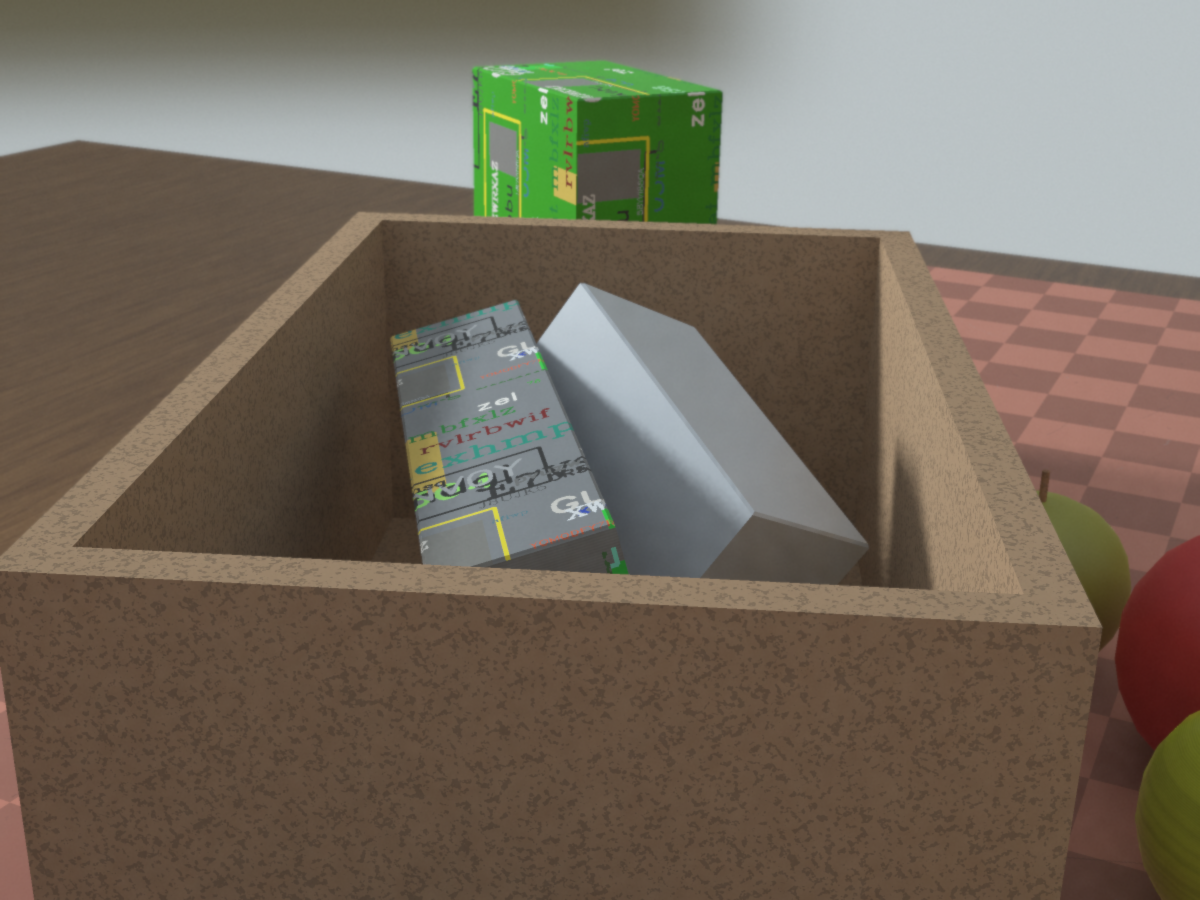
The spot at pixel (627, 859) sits 0.288 metres from the camera.
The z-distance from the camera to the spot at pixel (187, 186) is 5.497 metres.
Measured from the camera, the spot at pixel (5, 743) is 0.440 metres away.
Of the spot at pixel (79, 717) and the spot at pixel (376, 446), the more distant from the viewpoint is the spot at pixel (376, 446).
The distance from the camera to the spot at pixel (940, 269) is 0.969 metres.
